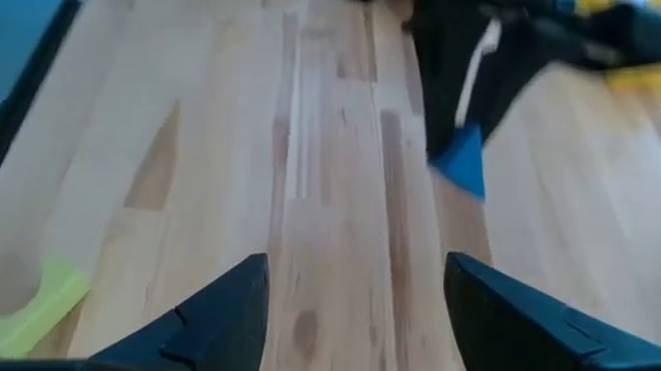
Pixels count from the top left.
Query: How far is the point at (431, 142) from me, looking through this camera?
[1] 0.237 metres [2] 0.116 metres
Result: 1
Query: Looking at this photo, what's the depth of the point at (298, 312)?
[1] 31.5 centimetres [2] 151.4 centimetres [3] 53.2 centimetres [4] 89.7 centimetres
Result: 1
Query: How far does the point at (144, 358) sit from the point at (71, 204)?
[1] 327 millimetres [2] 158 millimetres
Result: 1
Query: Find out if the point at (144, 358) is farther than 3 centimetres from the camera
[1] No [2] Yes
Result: 2
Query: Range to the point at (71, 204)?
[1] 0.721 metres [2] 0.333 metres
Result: 2
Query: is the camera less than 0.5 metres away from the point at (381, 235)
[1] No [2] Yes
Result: 2
